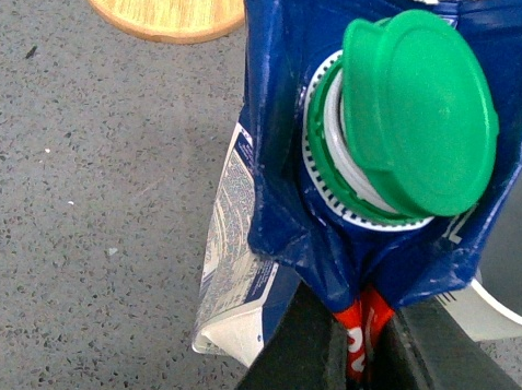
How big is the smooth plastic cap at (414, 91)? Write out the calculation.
Physical span ≈ 3.0 cm
Opposite edges: (400, 14), (437, 216)
Apparent span = √((437 - 400)² + (216 - 14)²) = 205 px
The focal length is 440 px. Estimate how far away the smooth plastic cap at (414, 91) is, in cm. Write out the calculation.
Distance = focal length × physical span / apparent span = 440 × 3.0 / 205 = 6.4 cm
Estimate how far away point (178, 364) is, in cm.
20.7
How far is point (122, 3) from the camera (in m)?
0.291
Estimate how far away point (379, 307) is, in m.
0.073
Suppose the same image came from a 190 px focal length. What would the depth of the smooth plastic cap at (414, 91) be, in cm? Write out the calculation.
Distance = focal length × physical span / apparent span = 190 × 3.0 / 205 = 2.8 cm
